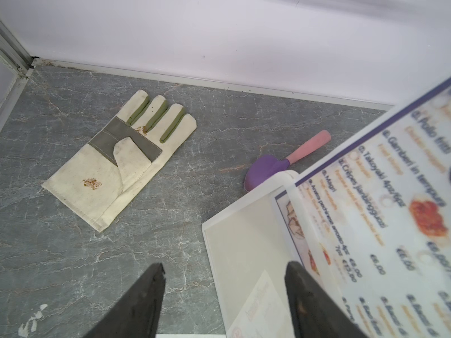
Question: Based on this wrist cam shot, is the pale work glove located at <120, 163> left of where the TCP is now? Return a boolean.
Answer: true

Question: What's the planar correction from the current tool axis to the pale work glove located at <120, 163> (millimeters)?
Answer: 180 left and 62 down

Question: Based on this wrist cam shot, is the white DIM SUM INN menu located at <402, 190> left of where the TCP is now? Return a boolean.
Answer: false

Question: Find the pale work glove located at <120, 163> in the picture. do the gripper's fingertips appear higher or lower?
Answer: lower

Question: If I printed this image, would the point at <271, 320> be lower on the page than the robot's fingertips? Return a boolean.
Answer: true

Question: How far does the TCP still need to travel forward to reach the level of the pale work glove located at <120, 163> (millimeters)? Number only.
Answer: 244

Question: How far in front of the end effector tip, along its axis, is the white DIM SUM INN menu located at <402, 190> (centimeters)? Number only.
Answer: 2.2

